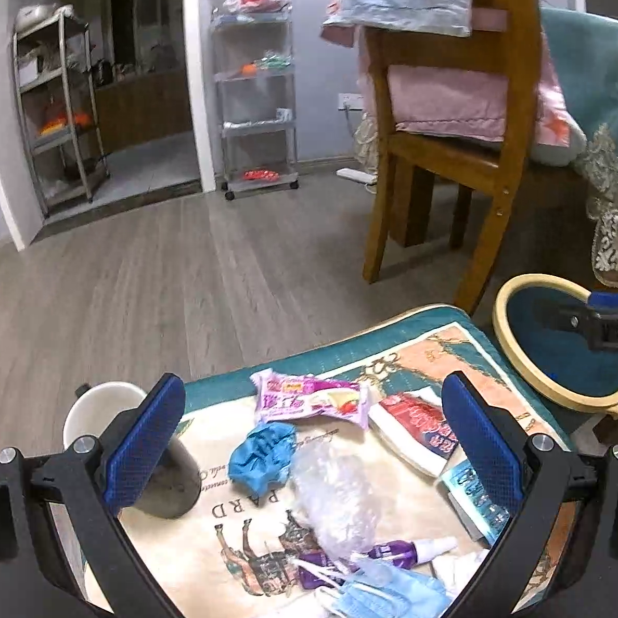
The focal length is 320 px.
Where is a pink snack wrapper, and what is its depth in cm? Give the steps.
Pixel: (311, 401)
Endpoints: (257, 396), (372, 401)
Size in pixels = √((372 − 257)² + (401 − 396)²) = 115 px
Actual size ≈ 11.3 cm
Depth = focal length × actual size ÷ size in pixels = 320 × 11.3 ÷ 115 = 31.4 cm
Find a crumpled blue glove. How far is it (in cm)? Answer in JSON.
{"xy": [262, 456], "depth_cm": 24.2}
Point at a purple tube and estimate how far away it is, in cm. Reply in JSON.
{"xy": [396, 552], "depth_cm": 17.7}
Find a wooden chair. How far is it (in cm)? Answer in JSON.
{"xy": [452, 146], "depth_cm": 51.2}
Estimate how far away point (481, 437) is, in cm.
7.8
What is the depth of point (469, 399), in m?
0.089
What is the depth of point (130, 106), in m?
2.398
